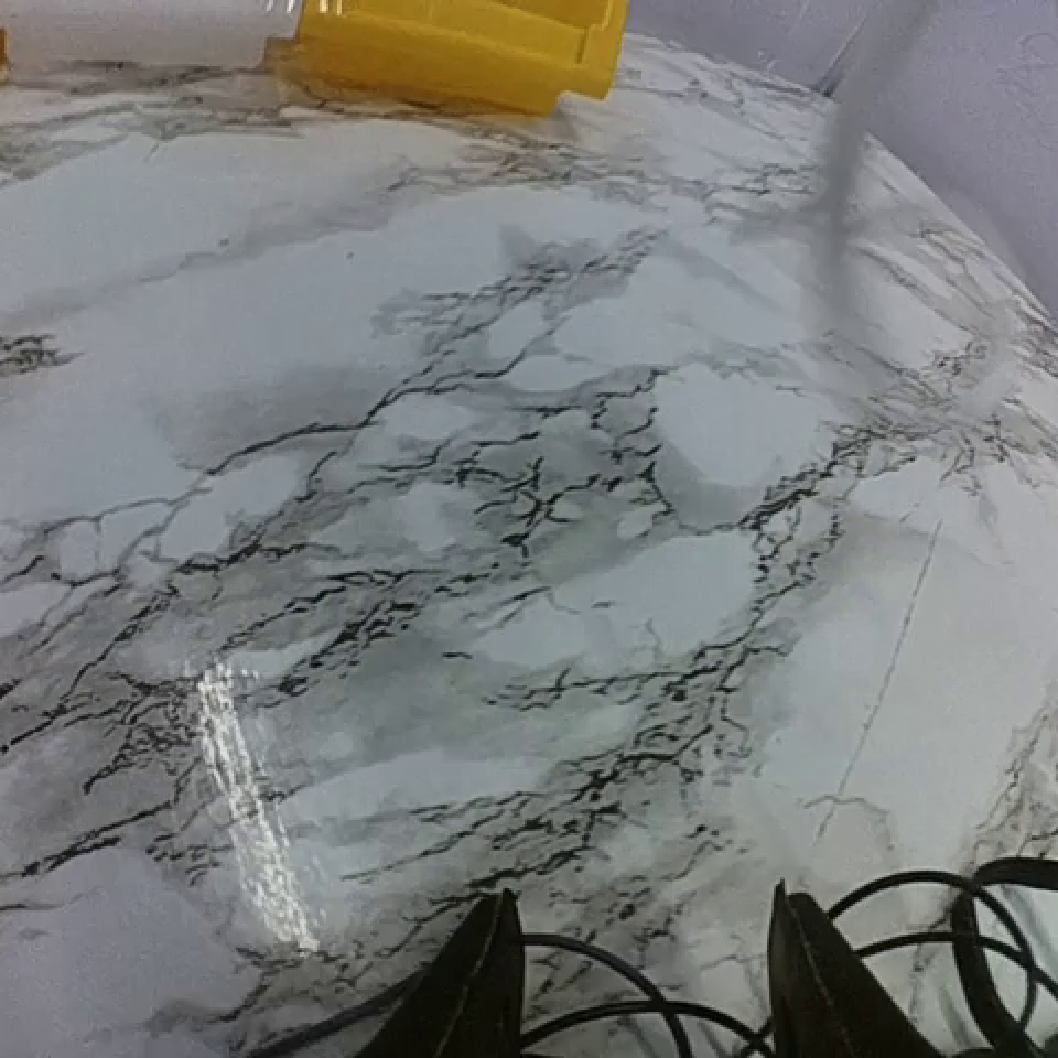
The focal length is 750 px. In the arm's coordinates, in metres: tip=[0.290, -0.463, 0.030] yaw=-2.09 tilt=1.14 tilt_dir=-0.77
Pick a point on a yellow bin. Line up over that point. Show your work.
Yellow bin: at (501, 54)
Spot straight below the gripper: (587, 945)
Offset right in the image ≈ -0.058 m
Offset up in the image ≈ 0.264 m
Image right, in the arm's axes = (cos(yaw), sin(yaw)) = (cos(-2.09), sin(-2.09)) = (-0.496, -0.868)
Image up, in the arm's axes = (-sin(yaw), cos(yaw)) = (0.868, -0.496)
Move = offset right * image right + offset up * image up = -0.058 * (-0.496, -0.868) + 0.264 * (0.868, -0.496) = (0.258, -0.081) m
Target = tip + move = (0.290, -0.463) + (0.258, -0.081) = (0.548, -0.544) m
Distance to move = sqrt(0.258^2 + (-0.081)^2) = 0.270 m
Lined up before moving (within 0.02 m)? 0.270 >= 0.02, so no
